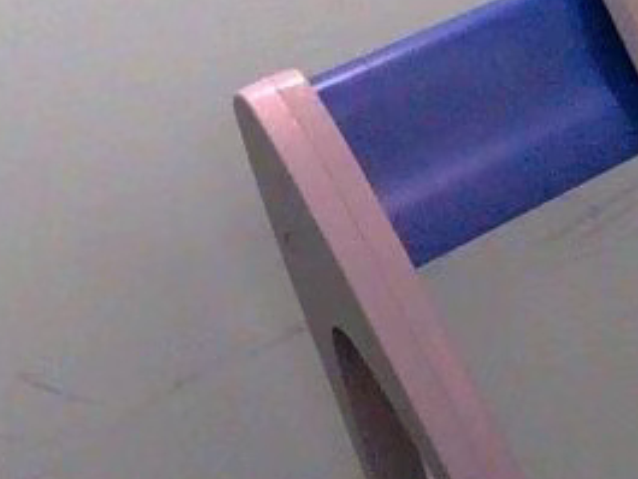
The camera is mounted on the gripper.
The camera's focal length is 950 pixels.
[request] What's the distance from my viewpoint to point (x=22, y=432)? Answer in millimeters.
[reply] 358 millimeters
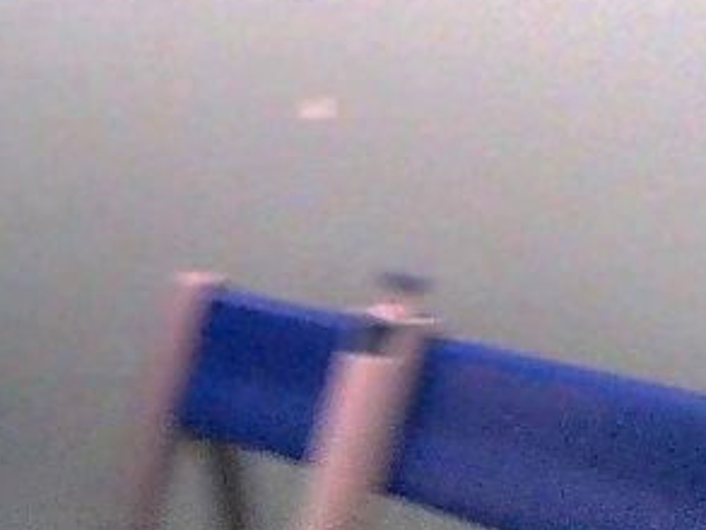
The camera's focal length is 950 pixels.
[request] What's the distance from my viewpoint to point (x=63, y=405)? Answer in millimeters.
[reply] 683 millimeters
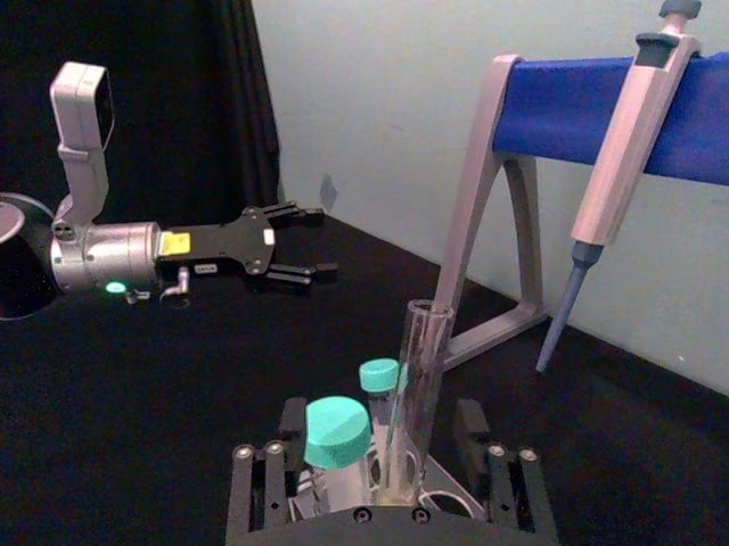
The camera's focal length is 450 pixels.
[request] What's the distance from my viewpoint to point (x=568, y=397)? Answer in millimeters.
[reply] 383 millimeters
